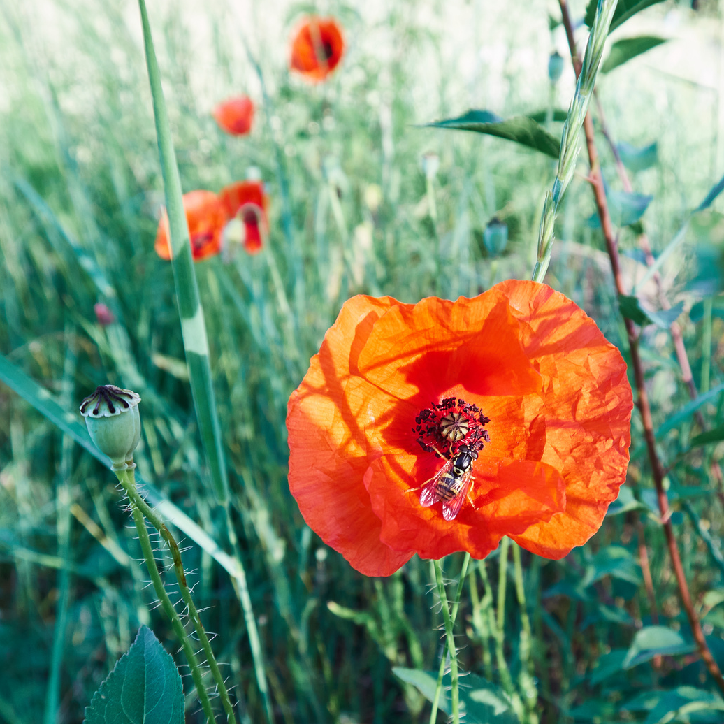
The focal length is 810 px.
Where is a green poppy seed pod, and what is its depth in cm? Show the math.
Location: (113, 423)
Opposite edges: (104, 386), (124, 467)
Size in pixels = √((124 - 104)² + (467 - 386)²) = 83 px
Real size ≈ 1.6 cm
Distance from the camera = focal length · real size / size in pixels = 810 · 1.6 / 83 = 15.6 cm
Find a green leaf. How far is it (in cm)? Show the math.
Location: (505, 130)
Opposite edges: (425, 124), (560, 142)
Size in pixels = √((560 - 425)² + (142 - 124)²) = 136 px
Real size ≈ 3.4 cm
Distance from the camera = focal length · real size / size in pixels = 810 · 3.4 / 136 = 20.2 cm
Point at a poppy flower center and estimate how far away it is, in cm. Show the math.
Location: (451, 428)
Opposite edges: (414, 428), (488, 421)
Size in pixels = √((488 - 414)² + (428 - 421)²) = 74 px
Real size ≈ 1.9 cm
Distance from the camera = focal length · real size / size in pixels = 810 · 1.9 / 74 = 20.8 cm
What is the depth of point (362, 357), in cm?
18.4
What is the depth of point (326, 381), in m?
0.182
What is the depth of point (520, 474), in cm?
18.3
